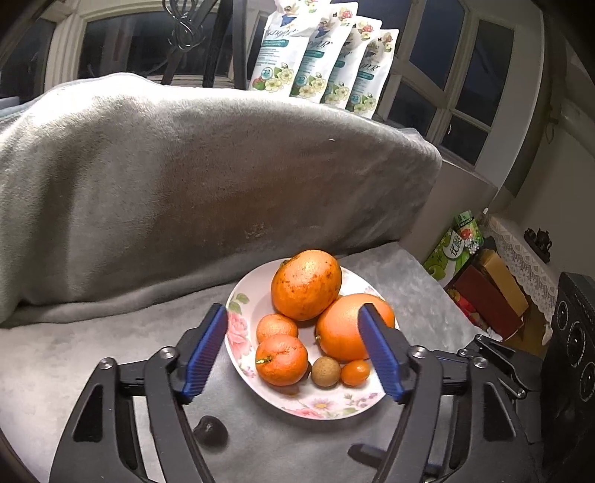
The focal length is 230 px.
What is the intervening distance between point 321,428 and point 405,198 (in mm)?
331

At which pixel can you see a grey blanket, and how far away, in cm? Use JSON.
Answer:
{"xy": [186, 178], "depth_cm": 14.6}

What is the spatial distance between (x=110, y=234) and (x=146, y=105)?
0.330 ft

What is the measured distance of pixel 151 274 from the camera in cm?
19.1

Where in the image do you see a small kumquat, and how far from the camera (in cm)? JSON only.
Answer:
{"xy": [355, 372], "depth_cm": 16.8}

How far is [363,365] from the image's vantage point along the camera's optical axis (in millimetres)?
171

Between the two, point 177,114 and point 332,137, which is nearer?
point 177,114

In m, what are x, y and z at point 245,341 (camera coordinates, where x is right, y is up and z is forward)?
(-0.040, -0.081, 0.182)

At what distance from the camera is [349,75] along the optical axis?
12.46 inches

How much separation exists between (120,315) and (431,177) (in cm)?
47.6

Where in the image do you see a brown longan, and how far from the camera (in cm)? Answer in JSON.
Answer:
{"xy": [325, 372], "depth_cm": 17.1}

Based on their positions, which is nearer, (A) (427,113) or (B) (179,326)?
(B) (179,326)

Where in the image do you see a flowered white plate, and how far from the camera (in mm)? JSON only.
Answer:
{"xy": [238, 327], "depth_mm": 187}

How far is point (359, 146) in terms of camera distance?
0.217 metres

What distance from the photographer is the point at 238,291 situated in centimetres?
21.0

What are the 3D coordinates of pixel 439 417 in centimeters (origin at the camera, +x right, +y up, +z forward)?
(15.9, -18.4, 15.6)

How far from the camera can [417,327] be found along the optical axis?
0.853 feet

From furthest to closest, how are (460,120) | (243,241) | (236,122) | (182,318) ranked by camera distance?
(460,120) > (243,241) > (182,318) > (236,122)

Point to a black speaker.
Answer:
(573, 342)

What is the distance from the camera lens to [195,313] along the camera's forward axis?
0.208 meters

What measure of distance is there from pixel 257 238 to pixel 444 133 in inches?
77.07

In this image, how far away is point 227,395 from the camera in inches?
6.17
